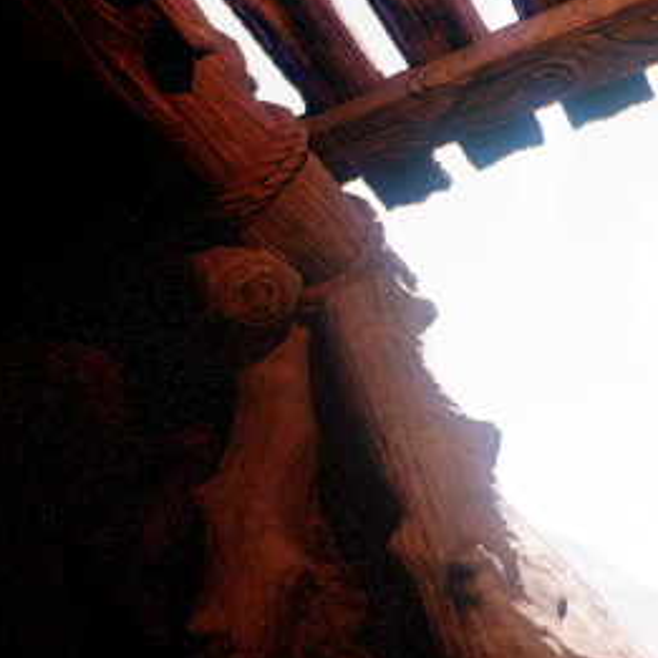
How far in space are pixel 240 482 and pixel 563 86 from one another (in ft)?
6.19

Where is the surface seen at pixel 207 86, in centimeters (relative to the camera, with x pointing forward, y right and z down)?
(293, -36, -78)

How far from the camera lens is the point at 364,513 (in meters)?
3.17

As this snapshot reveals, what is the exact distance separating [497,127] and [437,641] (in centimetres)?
205

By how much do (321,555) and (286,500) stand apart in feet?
0.82

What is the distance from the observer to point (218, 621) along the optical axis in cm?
269

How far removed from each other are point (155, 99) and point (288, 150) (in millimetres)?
475

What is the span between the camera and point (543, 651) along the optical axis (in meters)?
2.03

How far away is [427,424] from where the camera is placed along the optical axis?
2710 millimetres

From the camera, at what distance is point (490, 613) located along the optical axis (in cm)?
213

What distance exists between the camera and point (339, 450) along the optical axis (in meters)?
3.46

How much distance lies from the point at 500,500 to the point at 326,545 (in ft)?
2.70

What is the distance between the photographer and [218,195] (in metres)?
3.08

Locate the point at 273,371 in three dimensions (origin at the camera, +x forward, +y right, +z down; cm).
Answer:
(341, -20, 19)

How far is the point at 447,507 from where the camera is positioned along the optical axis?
2.49 metres

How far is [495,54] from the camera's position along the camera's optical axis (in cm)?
293

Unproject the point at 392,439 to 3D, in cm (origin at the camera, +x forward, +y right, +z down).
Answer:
(270, 22, 38)
